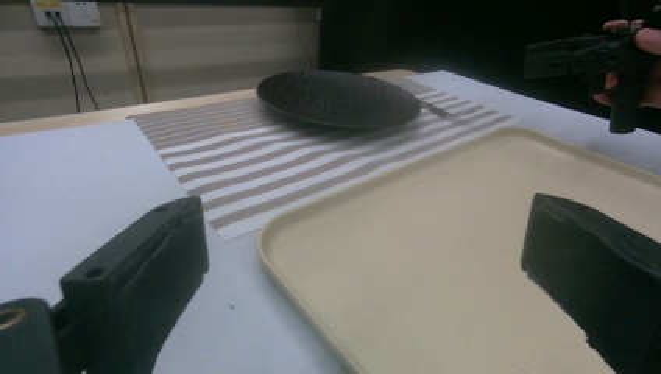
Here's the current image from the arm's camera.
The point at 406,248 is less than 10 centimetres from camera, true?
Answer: nope
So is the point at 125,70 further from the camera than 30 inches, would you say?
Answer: yep
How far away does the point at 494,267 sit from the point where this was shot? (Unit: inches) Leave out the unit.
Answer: 8.9
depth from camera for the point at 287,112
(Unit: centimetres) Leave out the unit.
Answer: 37.8
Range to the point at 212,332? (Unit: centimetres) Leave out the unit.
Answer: 17.1
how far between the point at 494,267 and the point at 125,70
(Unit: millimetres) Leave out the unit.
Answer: 1455
